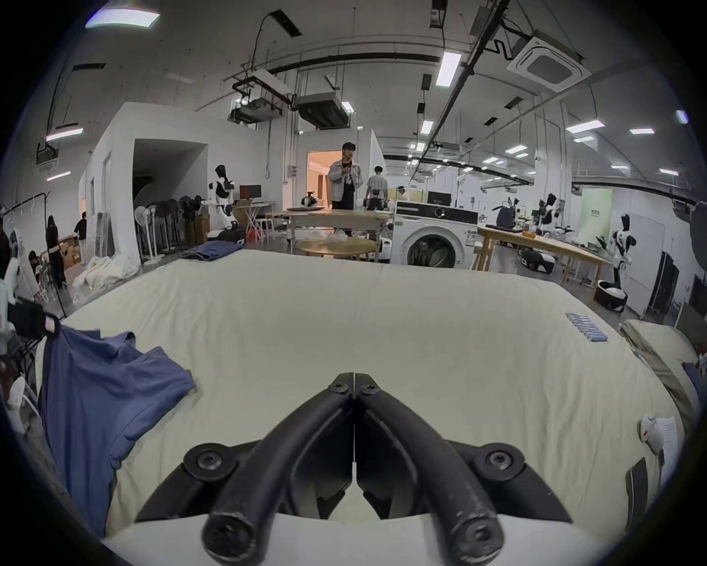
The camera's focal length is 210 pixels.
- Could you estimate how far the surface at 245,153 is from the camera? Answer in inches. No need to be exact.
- 180 in
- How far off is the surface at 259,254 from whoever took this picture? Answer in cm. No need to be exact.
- 97 cm
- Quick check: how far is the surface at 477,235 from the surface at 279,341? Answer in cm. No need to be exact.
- 145 cm
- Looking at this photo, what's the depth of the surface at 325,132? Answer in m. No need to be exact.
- 5.33 m
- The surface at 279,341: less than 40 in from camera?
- yes
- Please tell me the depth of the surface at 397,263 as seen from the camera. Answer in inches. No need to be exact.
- 58 in
